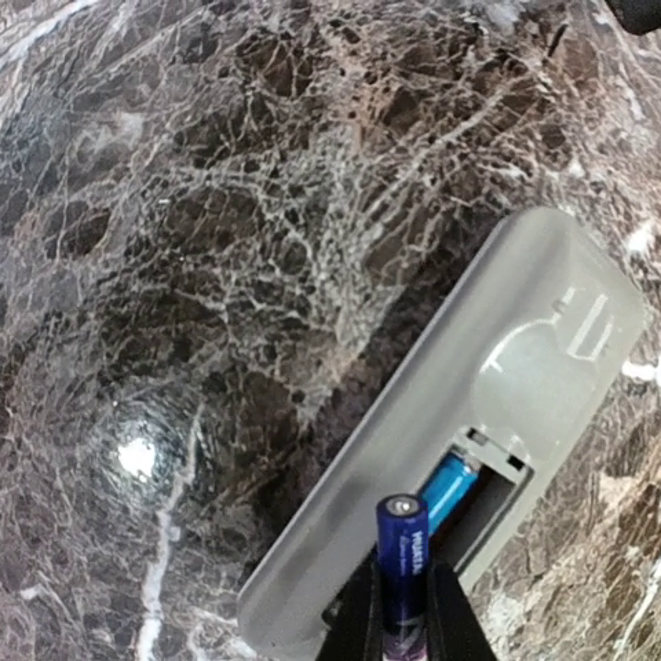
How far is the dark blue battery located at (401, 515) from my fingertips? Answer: around 2.2 cm
